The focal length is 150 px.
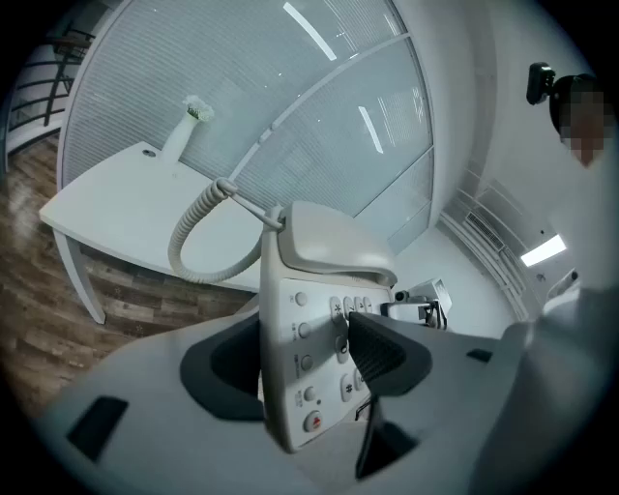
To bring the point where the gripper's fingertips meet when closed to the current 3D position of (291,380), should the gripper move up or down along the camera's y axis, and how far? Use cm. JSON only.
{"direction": "down", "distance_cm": 2.0}

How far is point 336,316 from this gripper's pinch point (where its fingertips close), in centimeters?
2.0

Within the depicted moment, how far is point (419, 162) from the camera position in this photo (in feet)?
3.94

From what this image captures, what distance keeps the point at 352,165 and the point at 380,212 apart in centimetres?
76.8

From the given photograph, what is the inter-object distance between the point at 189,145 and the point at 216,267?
2.144 feet

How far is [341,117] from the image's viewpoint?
70.5 centimetres

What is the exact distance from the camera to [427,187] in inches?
62.70

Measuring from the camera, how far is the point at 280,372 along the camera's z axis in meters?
0.06

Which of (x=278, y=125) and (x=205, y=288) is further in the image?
(x=205, y=288)

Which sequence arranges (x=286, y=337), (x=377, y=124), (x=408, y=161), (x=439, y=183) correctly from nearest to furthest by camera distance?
1. (x=286, y=337)
2. (x=377, y=124)
3. (x=408, y=161)
4. (x=439, y=183)

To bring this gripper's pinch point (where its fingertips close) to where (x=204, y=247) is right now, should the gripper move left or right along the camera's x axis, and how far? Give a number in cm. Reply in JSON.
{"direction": "left", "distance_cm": 33.6}

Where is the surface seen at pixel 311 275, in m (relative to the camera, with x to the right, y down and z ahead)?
(0.001, 0.019, 0.094)

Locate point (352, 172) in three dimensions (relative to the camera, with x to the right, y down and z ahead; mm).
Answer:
(329, -568, 1035)

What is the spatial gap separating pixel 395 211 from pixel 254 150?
1697mm

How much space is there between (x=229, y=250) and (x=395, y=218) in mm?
1972

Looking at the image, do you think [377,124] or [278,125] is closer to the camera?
[278,125]

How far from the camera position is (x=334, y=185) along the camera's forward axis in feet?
3.47

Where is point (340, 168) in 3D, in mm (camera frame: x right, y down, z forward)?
(225, -561, 975)

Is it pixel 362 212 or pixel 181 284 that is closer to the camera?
pixel 181 284

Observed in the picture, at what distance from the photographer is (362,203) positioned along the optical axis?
4.356ft

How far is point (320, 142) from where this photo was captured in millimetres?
786

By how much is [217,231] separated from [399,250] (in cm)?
336.7

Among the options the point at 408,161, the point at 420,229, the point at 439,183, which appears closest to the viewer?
the point at 408,161

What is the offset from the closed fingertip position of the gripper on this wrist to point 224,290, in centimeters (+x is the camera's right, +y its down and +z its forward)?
(-70.0, 31.2, 95.3)

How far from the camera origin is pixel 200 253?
0.37m

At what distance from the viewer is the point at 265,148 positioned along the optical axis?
2.290 feet

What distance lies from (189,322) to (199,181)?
2.769ft
